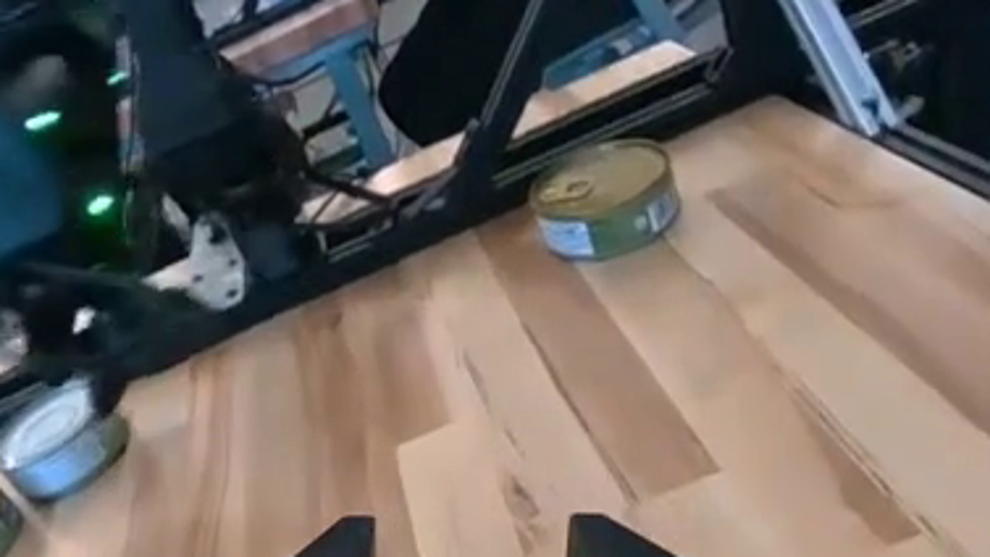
Query: Measure the width of the lone gold-topped tin near (602, 200) from the image.
Result: Maybe 83 millimeters.
Query: At what distance from the camera does the silver-topped tin near (59, 442) appear?
Result: The silver-topped tin near (59, 442) sits about 530 millimeters away.
Query: Compute the depth of the lone gold-topped tin near (602, 200) in camera coordinates.
Result: It's roughly 496 millimeters from the lens.
